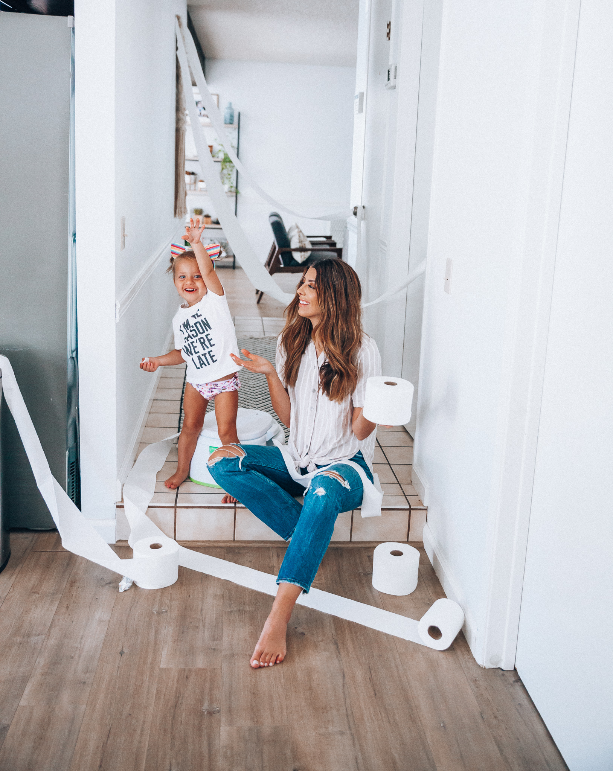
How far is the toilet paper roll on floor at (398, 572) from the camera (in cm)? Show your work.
Endpoints: (396, 542), (396, 595)
Physical size: about 15.8 cm
Size in the image = 595 - 542 = 53 px
Focal length: about 710 px
Depth = focal length * physical size / size in the image = 710 * 15.8 / 53 = 211.7 cm
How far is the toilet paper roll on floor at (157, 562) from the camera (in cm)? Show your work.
Endpoints: (155, 536), (155, 588)
Physical size: about 15.5 cm
Size in the image = 588 - 536 = 52 px
Depth = focal length * physical size / size in the image = 710 * 15.5 / 52 = 211.6 cm
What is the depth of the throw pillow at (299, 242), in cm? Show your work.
Endpoints: (288, 228), (307, 257)
Physical size: about 32.3 cm
Size in the image = sqrt((307 - 288)^2 + (257 - 228)^2) = 35 px
Depth = focal length * physical size / size in the image = 710 * 32.3 / 35 = 655.2 cm
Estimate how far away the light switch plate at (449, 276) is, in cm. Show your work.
Endpoints: (449, 258), (447, 293)
Physical size: about 10.4 cm
Size in the image = sqrt((449 - 447)^2 + (293 - 258)^2) = 35 px
Depth = focal length * physical size / size in the image = 710 * 10.4 / 35 = 211.0 cm
